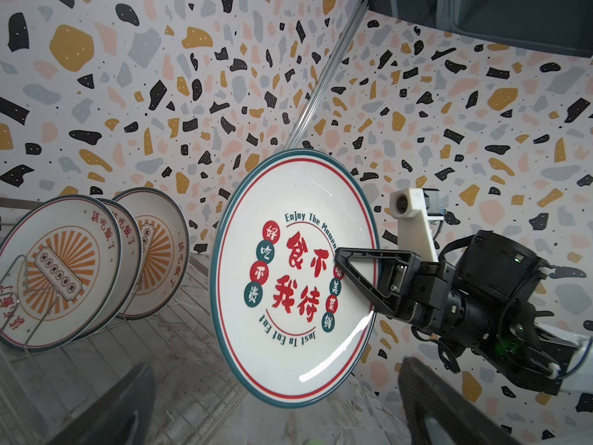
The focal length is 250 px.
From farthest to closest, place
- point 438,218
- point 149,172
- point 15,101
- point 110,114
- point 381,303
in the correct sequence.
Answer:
point 149,172, point 110,114, point 15,101, point 438,218, point 381,303

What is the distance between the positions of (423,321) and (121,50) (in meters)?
0.63

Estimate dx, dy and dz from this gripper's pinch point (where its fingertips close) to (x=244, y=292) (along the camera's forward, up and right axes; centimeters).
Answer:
(8.8, 0.7, -3.1)

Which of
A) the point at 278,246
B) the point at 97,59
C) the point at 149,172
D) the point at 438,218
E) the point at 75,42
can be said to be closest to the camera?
the point at 278,246

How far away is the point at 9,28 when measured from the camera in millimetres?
342

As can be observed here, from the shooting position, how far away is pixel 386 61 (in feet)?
2.88

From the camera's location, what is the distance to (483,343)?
29.9 centimetres

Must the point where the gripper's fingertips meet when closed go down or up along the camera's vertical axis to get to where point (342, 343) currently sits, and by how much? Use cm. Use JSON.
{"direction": "down", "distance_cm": 5.8}

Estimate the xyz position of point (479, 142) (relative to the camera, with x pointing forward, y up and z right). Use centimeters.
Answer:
(75.1, 20.7, 50.5)

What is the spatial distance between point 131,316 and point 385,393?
687 mm

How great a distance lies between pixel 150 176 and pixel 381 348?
0.77 metres

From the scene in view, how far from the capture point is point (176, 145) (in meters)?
0.61

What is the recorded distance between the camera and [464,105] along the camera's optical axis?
782 mm

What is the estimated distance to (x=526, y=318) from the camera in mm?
286

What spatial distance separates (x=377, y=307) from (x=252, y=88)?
2.190ft

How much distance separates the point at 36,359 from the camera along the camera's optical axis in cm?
26.8

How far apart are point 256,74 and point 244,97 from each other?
0.225 feet

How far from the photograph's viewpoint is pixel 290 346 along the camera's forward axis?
0.686 feet

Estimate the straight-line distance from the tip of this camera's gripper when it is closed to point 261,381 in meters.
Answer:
0.10

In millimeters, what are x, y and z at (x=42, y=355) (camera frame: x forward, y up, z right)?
(276, -154, -317)

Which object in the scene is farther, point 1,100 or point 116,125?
point 116,125

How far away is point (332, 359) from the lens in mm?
235

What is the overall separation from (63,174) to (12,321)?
0.30 meters

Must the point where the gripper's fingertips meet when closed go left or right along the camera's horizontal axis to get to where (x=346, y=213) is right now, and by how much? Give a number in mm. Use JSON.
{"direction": "right", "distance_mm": 59}

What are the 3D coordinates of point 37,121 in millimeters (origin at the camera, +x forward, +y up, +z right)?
(402, 163, -448)

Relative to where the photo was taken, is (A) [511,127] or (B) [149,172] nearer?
(B) [149,172]

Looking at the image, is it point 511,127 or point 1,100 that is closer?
point 1,100
